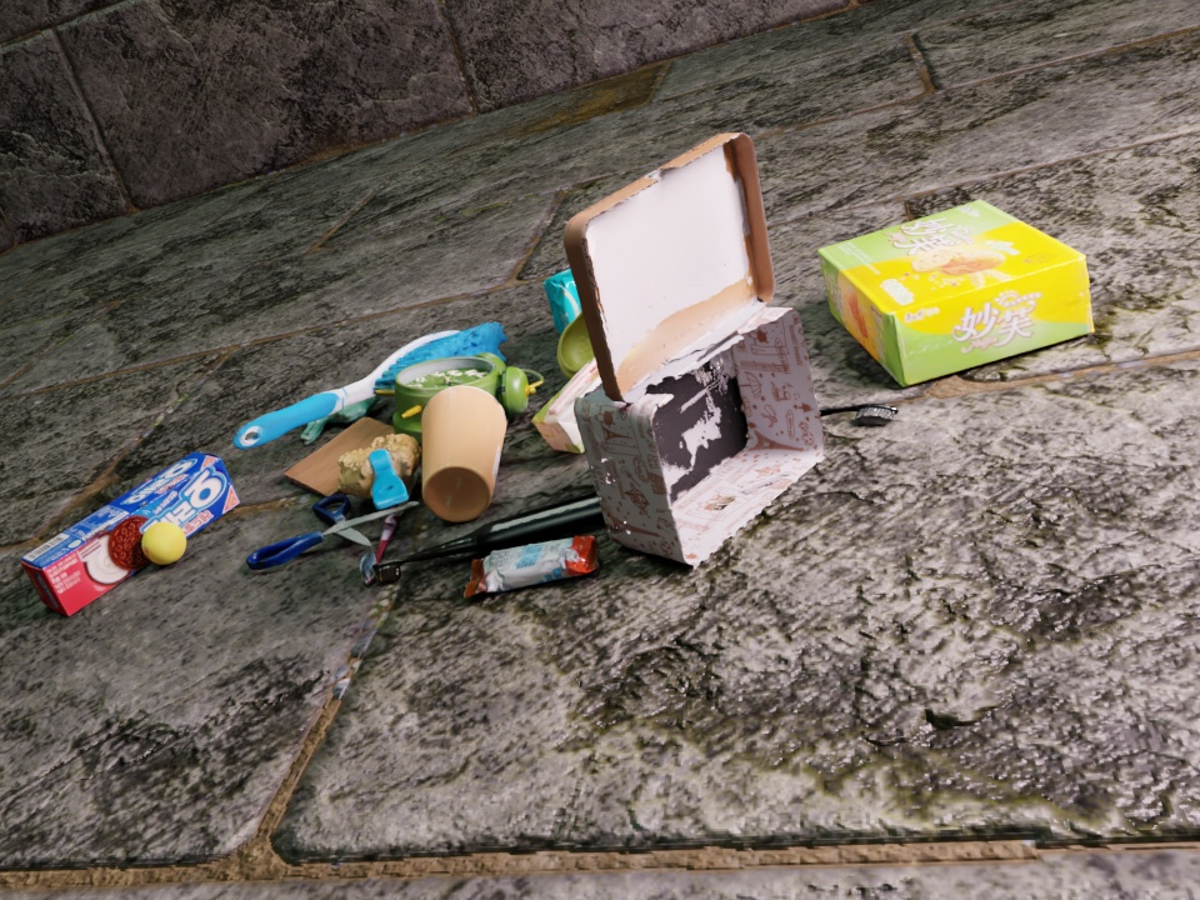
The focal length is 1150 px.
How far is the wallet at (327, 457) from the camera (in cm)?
114.6
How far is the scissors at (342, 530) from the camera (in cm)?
100.4
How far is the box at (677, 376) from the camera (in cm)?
81.0
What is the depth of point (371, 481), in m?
0.93
